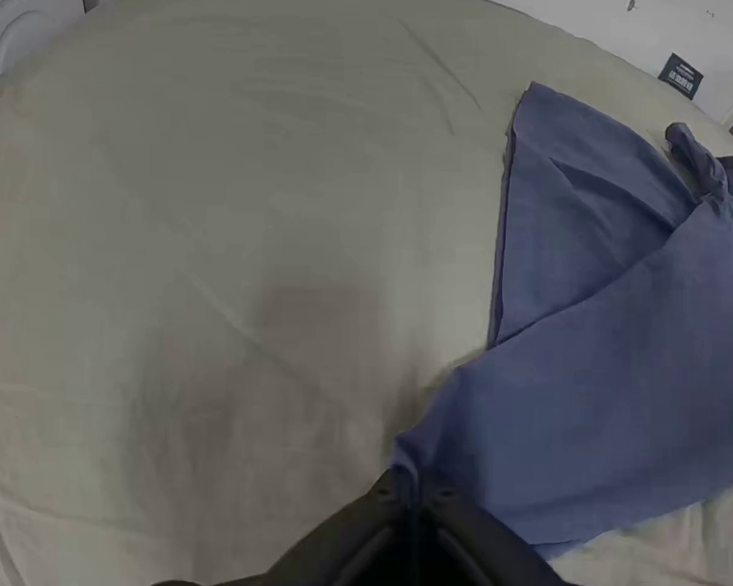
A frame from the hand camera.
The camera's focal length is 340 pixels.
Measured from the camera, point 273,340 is 12.9 cm away.
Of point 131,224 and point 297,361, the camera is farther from point 131,224.
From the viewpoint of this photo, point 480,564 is 5.5 cm away.
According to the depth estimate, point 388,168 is 18.1 cm from the camera.
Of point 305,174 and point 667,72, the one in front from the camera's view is point 305,174.
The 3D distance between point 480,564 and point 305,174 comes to 17.7 cm.
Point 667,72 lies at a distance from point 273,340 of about 136.6 cm.
